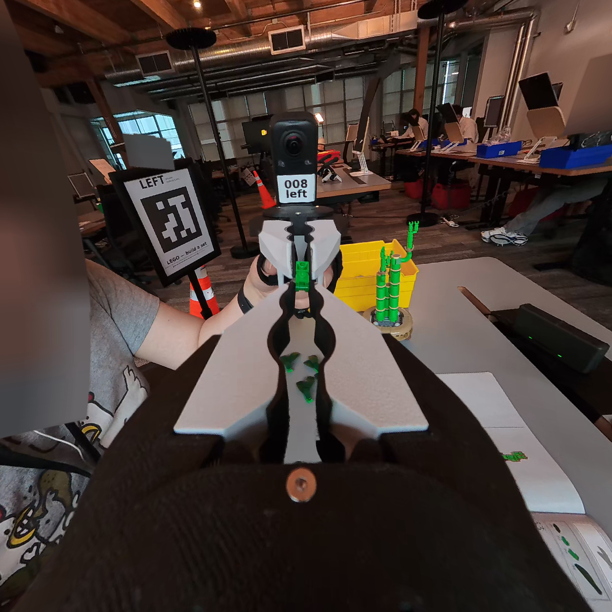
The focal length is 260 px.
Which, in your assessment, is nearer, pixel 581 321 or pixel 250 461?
pixel 250 461

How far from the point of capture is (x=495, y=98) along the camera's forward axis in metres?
3.129

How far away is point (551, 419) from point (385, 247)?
0.517m

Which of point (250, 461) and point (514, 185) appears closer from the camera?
point (250, 461)

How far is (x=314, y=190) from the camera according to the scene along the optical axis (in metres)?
0.275

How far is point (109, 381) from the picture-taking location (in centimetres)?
37.4

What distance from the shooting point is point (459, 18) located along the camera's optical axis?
4828 millimetres

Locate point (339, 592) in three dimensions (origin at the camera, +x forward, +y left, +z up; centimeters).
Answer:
(3.8, -0.5, -4.3)

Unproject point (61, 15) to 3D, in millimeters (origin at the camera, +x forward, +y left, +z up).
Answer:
(3763, 3580, 4257)

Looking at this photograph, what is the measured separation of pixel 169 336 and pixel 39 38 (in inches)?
291.32

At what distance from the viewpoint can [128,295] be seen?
1.351 ft

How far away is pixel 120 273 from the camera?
2343 millimetres

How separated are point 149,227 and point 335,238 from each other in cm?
69.3

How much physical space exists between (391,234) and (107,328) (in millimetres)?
3127

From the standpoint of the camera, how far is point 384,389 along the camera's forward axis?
0.074 meters

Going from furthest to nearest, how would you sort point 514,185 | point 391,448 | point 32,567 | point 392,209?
point 392,209, point 514,185, point 32,567, point 391,448

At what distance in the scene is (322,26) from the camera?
16.278 ft

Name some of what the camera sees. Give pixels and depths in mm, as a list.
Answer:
- wood-plank floor (447, 245): 2602 mm
- orange traffic cone (265, 193): 4984 mm
